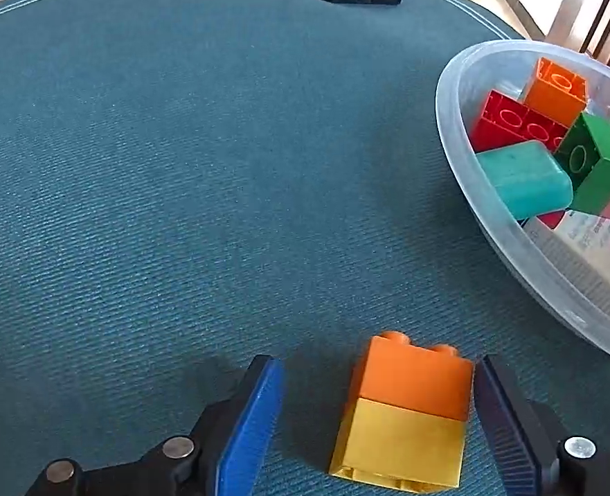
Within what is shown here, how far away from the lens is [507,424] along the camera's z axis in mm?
79

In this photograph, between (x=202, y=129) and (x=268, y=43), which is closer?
(x=202, y=129)

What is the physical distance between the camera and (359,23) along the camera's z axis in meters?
0.28

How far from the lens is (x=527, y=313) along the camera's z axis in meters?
0.15

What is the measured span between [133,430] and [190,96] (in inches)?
6.64

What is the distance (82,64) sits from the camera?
0.24 metres

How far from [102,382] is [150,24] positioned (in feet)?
0.84

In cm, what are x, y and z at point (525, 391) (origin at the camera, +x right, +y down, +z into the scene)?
(8.0, 5.4, 13.6)

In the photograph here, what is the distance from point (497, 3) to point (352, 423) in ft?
11.80

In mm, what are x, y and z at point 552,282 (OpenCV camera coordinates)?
(82, 12, 124)

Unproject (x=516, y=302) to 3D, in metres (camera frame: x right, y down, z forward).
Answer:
(0.086, 0.022, 0.158)

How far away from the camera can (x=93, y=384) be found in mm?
128

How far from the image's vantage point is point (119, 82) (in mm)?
224

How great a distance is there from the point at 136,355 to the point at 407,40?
0.27 m

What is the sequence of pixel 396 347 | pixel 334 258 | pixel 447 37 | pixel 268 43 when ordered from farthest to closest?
pixel 447 37 → pixel 268 43 → pixel 334 258 → pixel 396 347

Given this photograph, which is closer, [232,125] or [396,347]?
[396,347]

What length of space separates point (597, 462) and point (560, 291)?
7.6cm

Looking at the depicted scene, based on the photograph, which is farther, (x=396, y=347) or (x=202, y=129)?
(x=202, y=129)

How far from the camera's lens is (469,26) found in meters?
0.31

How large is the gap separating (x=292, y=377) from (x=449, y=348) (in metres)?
0.05

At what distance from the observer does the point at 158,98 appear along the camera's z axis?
0.705ft

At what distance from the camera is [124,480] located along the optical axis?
0.07 metres

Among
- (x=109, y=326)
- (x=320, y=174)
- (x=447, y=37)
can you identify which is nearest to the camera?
(x=109, y=326)
